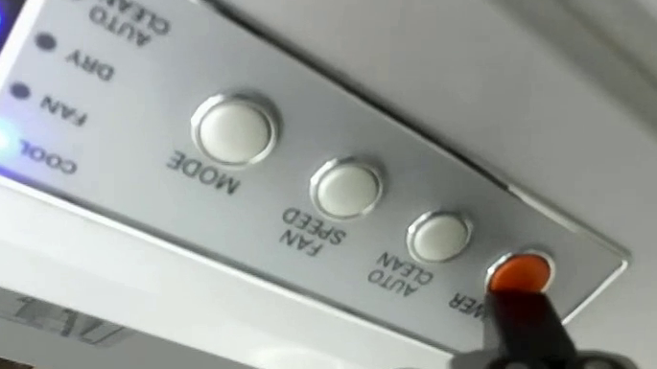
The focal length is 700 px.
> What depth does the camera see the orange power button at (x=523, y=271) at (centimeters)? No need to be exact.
~16 cm.
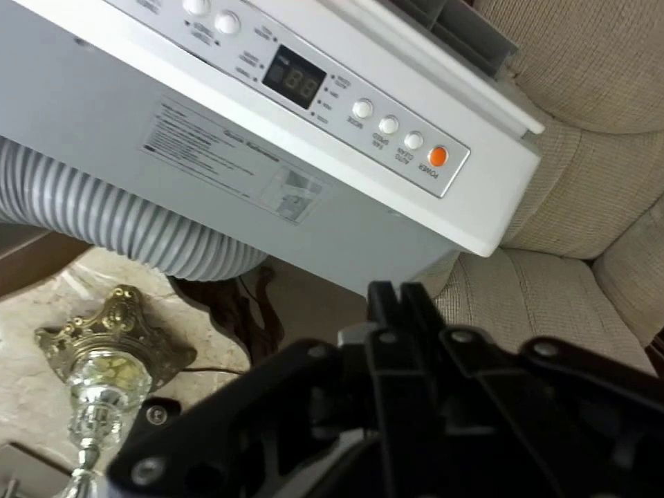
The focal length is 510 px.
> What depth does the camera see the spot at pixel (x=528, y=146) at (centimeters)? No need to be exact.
~43 cm.
